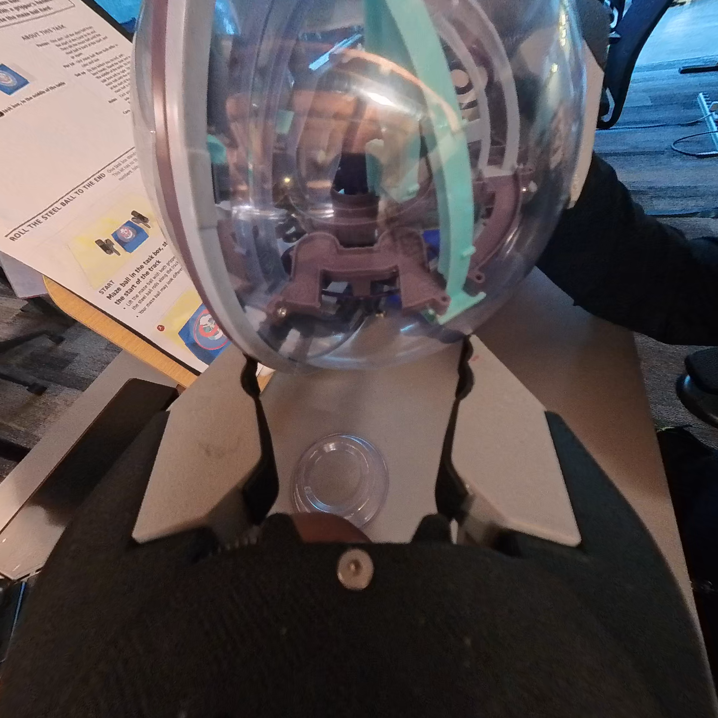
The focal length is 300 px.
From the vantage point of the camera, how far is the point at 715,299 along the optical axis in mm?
308

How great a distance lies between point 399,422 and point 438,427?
4.6 centimetres

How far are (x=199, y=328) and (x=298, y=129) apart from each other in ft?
1.026

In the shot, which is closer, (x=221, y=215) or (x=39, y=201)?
(x=221, y=215)

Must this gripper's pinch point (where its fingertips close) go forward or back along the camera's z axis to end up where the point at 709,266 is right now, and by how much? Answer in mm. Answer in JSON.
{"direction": "forward", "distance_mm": 153}

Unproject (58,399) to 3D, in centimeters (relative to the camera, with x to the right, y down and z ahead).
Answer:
(-151.8, 20.3, 152.1)

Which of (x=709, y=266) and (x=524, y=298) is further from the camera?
(x=524, y=298)

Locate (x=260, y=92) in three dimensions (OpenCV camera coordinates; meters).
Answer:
(-0.022, -0.060, 0.068)

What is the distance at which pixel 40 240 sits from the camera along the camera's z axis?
10.06 inches

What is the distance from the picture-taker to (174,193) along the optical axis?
0.064 m

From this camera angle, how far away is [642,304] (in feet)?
1.092

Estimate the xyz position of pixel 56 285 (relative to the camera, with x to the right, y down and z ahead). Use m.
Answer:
(-0.262, -0.063, 0.261)

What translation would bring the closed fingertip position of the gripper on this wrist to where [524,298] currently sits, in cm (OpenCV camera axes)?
(24.7, -7.5, 29.5)

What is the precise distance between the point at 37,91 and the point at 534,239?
0.453 meters

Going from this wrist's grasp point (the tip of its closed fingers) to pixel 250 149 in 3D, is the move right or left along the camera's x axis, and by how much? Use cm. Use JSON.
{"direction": "left", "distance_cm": 2.5}

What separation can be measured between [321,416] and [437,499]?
32.0 centimetres

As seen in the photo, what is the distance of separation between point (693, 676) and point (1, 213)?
427mm

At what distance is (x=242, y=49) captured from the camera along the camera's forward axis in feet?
0.211

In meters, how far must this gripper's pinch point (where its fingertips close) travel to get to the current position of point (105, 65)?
0.439

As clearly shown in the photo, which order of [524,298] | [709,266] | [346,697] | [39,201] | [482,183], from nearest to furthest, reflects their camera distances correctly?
[346,697]
[482,183]
[39,201]
[709,266]
[524,298]

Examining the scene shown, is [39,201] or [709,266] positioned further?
[709,266]

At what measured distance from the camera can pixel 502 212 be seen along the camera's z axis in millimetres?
87

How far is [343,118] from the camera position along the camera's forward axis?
7.1 cm

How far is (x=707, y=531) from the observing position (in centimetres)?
35.5

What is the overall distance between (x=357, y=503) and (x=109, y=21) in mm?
600

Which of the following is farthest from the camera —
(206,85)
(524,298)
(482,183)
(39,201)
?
(524,298)

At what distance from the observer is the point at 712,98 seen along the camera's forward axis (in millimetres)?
2226
